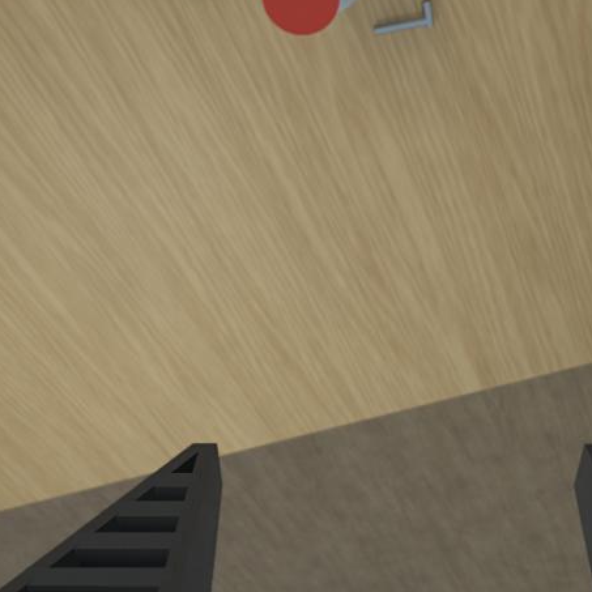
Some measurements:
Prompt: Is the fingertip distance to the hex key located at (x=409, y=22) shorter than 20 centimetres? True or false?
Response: False.

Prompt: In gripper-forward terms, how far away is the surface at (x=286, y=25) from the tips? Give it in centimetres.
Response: 22.0 centimetres.

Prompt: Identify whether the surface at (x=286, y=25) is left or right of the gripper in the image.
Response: Left.

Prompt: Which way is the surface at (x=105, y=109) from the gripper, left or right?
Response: Left.

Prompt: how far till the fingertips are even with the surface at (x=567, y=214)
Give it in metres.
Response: 0.385 metres.

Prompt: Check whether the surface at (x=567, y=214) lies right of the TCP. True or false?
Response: True.

